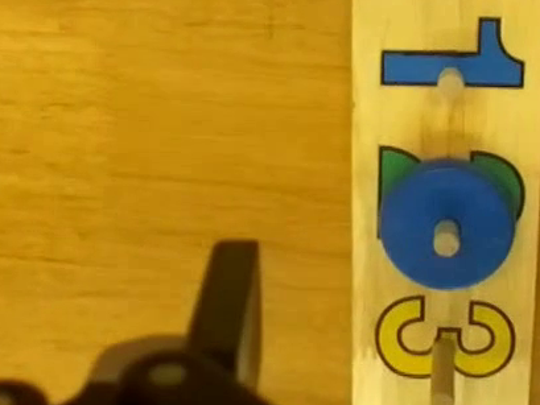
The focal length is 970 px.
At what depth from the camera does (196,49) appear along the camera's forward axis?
0.286 metres

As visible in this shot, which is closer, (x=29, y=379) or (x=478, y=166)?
(x=478, y=166)

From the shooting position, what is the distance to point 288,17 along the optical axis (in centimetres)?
27.8

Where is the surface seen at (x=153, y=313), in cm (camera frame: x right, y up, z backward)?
(-3.6, -3.5, -31.5)

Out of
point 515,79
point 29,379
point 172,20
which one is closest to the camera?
point 515,79

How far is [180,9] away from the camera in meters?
0.283

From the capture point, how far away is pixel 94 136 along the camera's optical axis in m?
0.300

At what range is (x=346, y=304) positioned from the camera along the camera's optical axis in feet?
0.990

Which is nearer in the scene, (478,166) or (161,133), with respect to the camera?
(478,166)

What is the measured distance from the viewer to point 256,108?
288mm

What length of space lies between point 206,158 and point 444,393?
102 millimetres

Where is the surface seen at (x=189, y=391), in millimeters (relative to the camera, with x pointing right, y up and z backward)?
(-9, -21, -112)

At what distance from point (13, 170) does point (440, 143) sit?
13.2 centimetres

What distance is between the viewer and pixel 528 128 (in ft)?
0.875

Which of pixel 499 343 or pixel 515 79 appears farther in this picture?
pixel 499 343

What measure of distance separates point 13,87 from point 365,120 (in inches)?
4.23

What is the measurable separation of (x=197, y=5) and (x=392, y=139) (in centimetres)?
6.9

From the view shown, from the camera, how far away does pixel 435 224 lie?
26.9cm

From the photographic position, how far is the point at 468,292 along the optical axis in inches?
11.23

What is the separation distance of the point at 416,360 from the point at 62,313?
115 mm

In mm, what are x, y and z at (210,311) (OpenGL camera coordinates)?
(-8, -15, -133)

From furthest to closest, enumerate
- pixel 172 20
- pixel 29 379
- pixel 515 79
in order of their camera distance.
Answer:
pixel 29 379 > pixel 172 20 > pixel 515 79
